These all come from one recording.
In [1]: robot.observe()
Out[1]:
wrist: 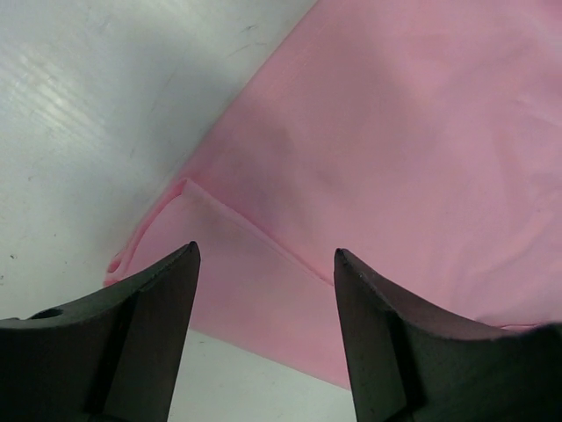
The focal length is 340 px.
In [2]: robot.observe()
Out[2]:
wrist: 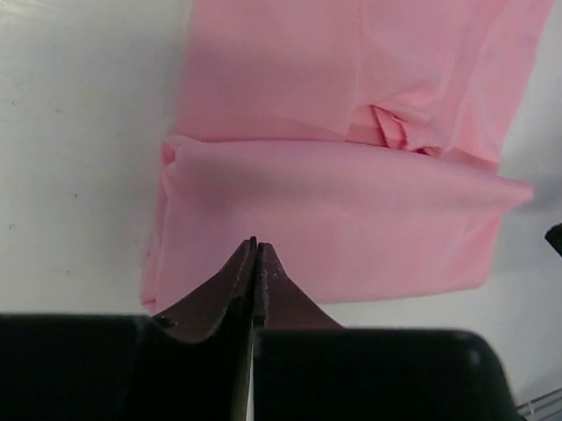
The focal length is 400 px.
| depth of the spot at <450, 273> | 31.6 centimetres. |
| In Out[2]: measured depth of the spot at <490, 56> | 28.0 centimetres. |
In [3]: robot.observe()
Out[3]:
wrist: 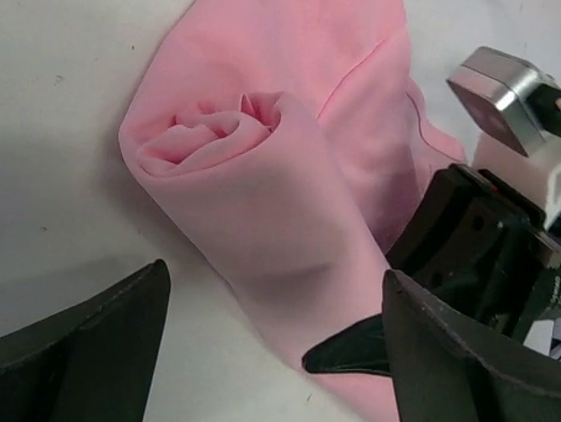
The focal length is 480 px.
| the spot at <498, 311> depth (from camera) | 22.8 centimetres. |
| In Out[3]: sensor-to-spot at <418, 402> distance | 10.5 centimetres. |
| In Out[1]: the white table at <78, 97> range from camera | 16.9 centimetres. |
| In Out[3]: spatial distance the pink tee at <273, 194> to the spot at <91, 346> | 8.2 centimetres. |
